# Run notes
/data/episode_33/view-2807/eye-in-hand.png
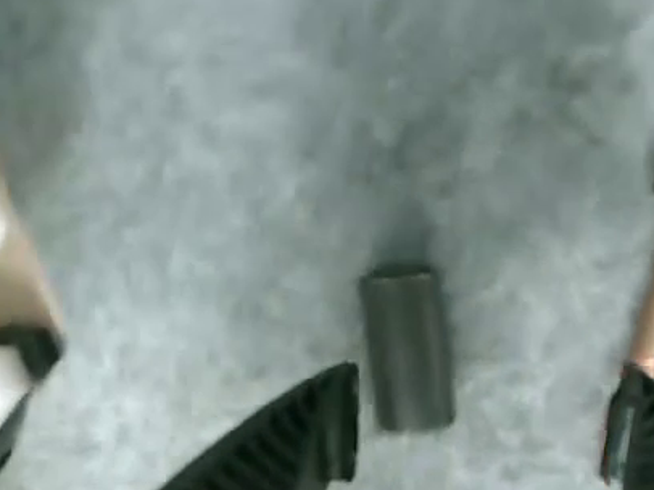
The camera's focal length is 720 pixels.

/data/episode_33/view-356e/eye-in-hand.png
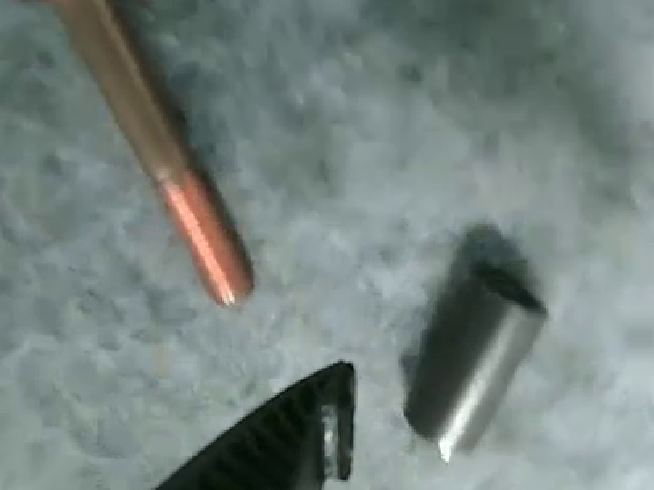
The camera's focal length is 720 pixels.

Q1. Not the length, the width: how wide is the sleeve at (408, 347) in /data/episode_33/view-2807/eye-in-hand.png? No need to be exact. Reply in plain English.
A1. Maybe 2 centimeters.

